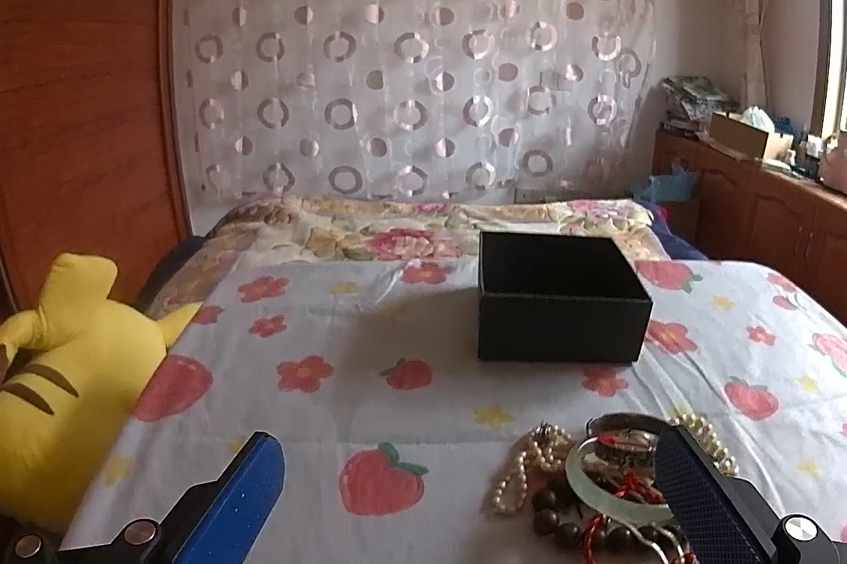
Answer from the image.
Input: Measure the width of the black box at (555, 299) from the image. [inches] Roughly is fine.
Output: Approximately 5 inches.
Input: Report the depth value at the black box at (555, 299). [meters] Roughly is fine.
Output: It's 0.32 meters away.
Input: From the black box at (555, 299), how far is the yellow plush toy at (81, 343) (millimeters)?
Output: It comes to 609 millimeters.
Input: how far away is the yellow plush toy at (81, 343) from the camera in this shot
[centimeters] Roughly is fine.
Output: 46 centimeters.
